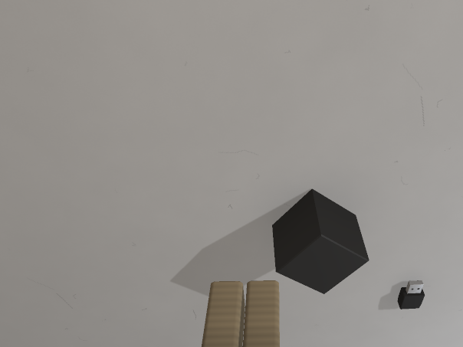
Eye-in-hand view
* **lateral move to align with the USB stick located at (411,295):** right by 12.1 cm
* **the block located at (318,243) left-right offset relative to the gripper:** right by 3.3 cm
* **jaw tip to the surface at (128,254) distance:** 22.4 cm
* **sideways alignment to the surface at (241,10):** left by 0.8 cm
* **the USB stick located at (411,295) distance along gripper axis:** 15.0 cm
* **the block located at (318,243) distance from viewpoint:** 26.6 cm
